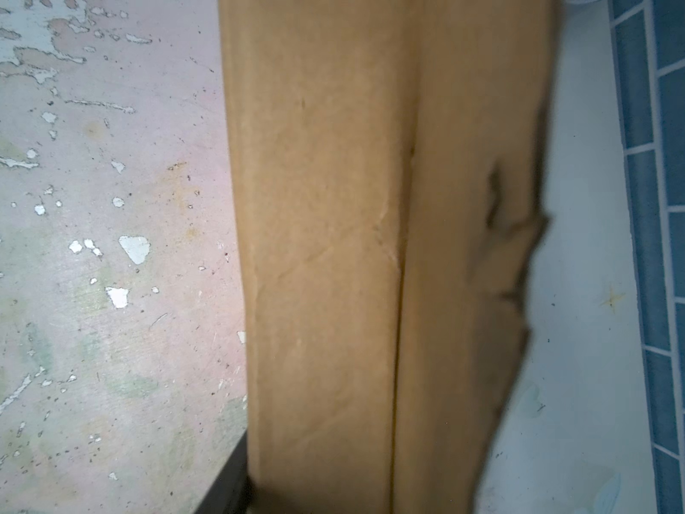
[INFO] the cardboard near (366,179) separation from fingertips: 76 millimetres
